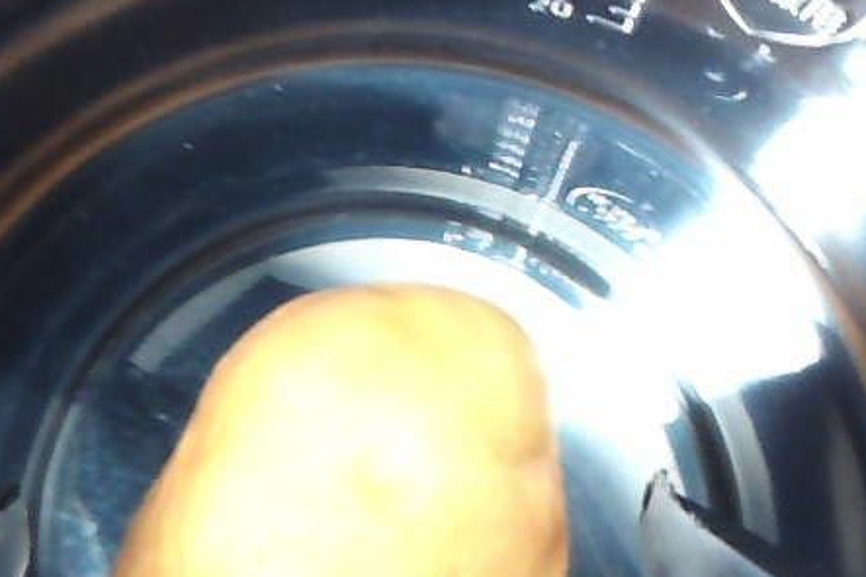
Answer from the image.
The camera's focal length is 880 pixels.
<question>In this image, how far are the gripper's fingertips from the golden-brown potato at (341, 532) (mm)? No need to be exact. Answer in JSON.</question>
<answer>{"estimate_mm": 34}</answer>
